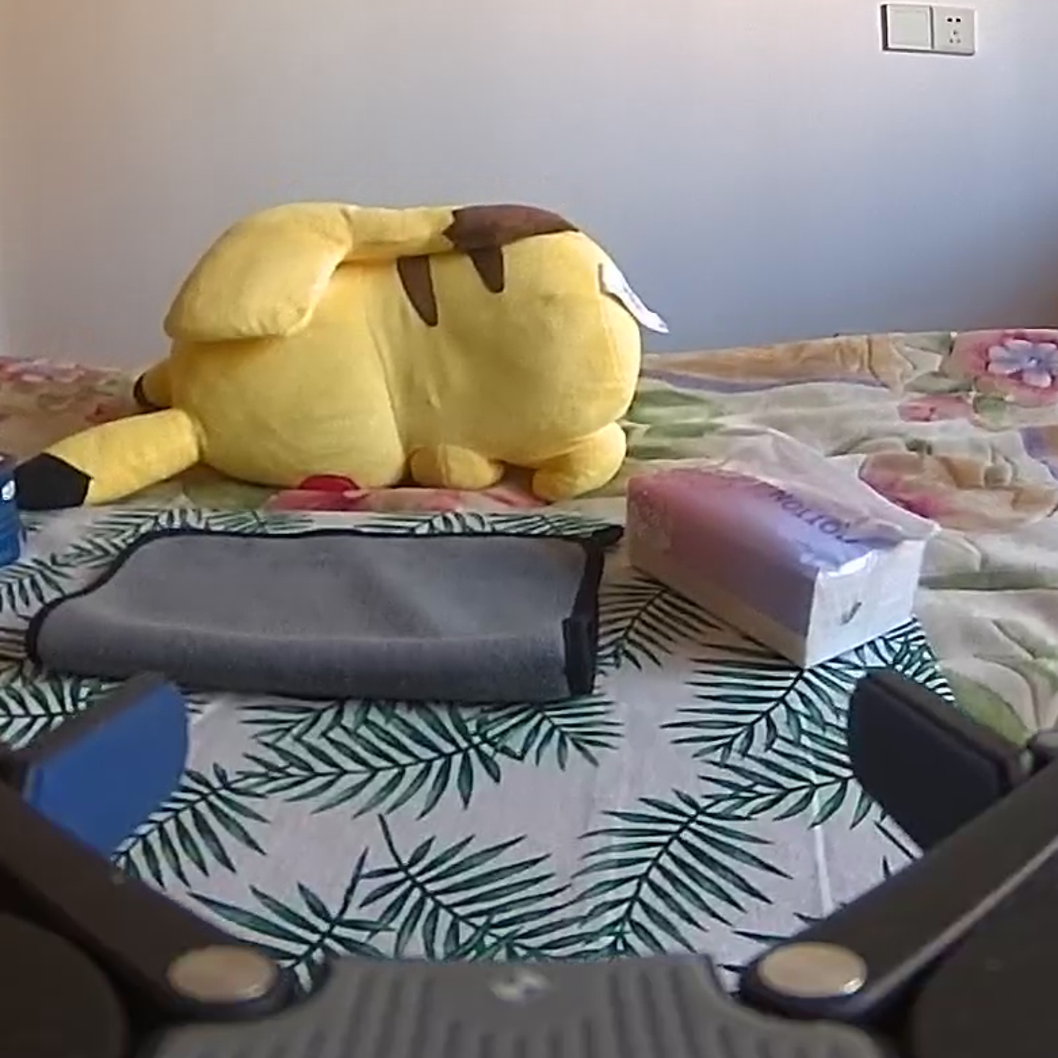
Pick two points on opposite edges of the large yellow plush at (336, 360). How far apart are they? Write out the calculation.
Physical span ≈ 21.6 cm
Opposite edges: (334, 203), (339, 474)
Span in pixels = √((339 − 334)² + (474 − 203)²) = 271 px
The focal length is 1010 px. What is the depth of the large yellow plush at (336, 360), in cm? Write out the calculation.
Distance from the camera = focal length × physical span / span in pixels = 1010 × 21.6 / 271 = 80.5 cm
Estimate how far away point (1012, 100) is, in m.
1.554
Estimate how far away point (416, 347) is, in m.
0.766
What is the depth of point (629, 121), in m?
1.671
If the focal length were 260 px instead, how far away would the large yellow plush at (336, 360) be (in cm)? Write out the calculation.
Distance from the camera = focal length × physical span / span in pixels = 260 × 21.6 / 271 = 20.7 cm
